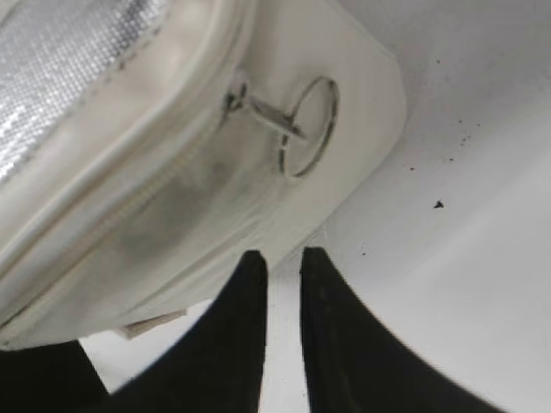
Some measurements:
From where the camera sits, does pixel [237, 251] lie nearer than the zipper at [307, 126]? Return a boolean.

False

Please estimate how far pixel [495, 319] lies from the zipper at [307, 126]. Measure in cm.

11.1 cm.

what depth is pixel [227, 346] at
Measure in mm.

78 mm.

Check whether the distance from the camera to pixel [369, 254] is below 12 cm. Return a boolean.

False

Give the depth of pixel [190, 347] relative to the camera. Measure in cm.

7.8 cm.

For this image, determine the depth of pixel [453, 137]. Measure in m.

0.186 m.

